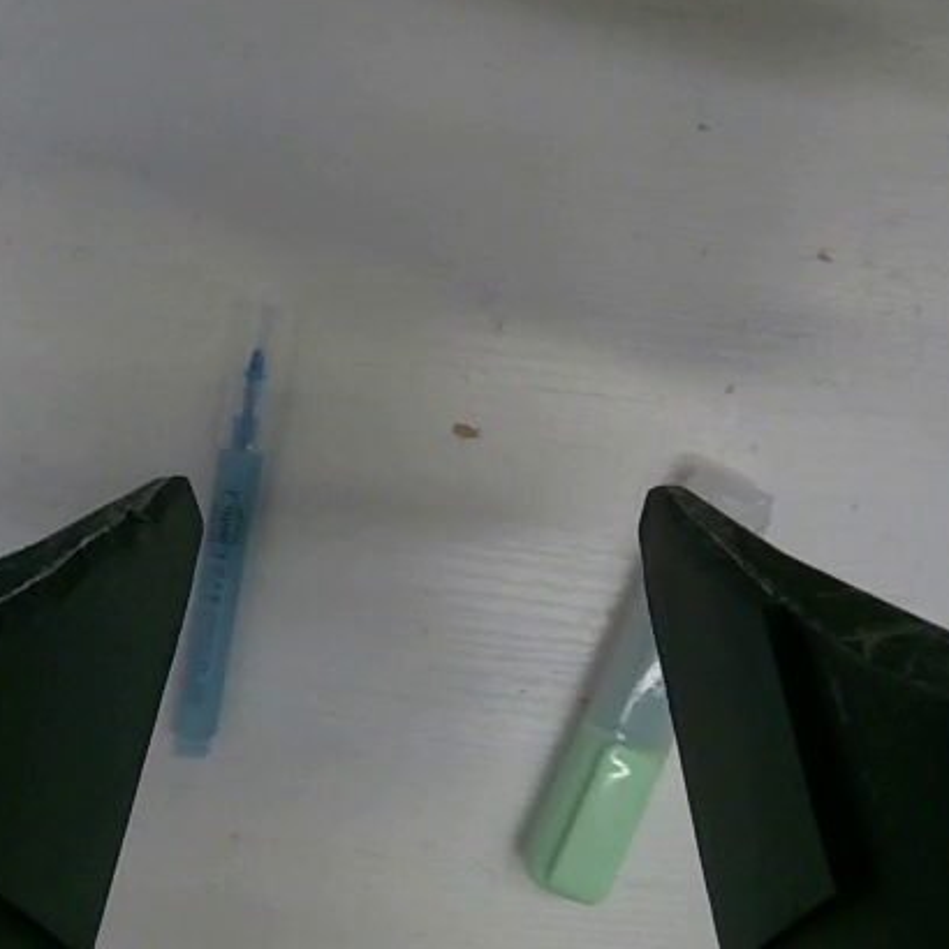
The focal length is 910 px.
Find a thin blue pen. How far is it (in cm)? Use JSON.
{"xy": [218, 556], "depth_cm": 24.0}
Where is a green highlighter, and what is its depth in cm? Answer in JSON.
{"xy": [612, 778], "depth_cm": 23.1}
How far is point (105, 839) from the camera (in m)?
0.12
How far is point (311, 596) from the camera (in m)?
0.24
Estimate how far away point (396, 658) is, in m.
0.24
